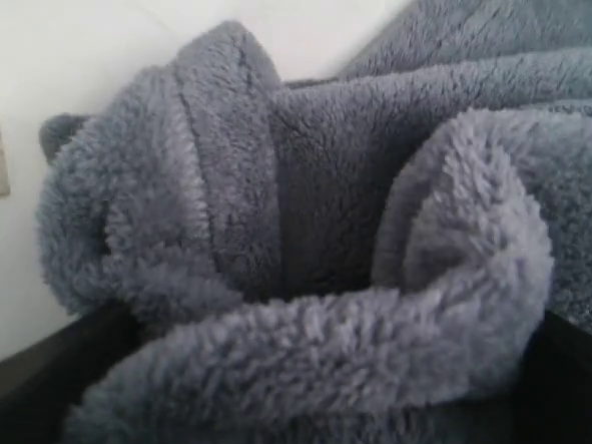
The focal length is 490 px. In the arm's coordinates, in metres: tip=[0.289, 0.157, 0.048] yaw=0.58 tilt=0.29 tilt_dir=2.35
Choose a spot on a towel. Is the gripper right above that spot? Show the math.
Towel: pixel (302, 200)
Spot straight below the gripper: (331, 300)
Error right in the image ≈ -0.010 m
Error up in the image ≈ 0.036 m
Image right, in the arm's axes = (cos(yaw), sin(yaw)) = (cos(0.58), sin(0.58)) = (0.836, 0.548)
Image up, in the arm's axes = (-sin(yaw), cos(yaw)) = (-0.548, 0.836)
Move = error right × image right + error up × image up = -0.010 × (0.836, 0.548) + 0.036 × (-0.548, 0.836) = (-0.028, 0.025) m
Target = tip + move = (0.289, 0.157) + (-0.028, 0.025) = (0.261, 0.182) m
Length of the move = √((-0.028)² + 0.025²) = 0.038 m
Lined up (within 0.02 m)? 0.038 ≥ 0.02, so no
